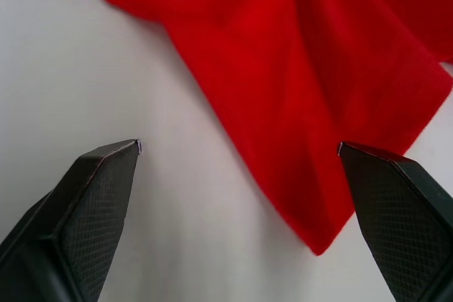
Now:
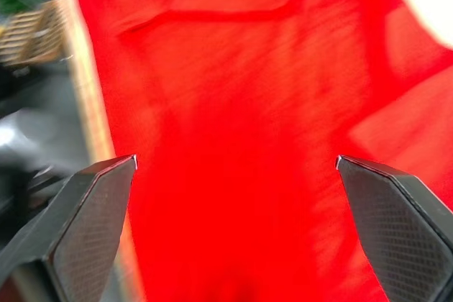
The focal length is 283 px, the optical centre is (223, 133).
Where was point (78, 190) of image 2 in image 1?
on the gripper
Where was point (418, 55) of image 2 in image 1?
out of view
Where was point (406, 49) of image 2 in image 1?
out of view
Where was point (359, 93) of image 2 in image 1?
out of view
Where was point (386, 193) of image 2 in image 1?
on the gripper
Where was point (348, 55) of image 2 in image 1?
out of view
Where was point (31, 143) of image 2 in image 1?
out of view
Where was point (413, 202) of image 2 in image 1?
on the gripper
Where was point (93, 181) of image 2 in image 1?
on the gripper
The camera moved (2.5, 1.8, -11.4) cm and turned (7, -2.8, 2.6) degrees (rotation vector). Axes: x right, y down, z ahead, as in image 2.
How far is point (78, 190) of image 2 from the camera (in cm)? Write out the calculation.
Same point in image 1: it moves with the camera, so can't triangulate
Estimated depth ≈ 6.8 cm
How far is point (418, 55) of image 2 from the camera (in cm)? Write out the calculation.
Same point in image 1: out of view, so can't triangulate
Estimated depth ≈ 21.7 cm
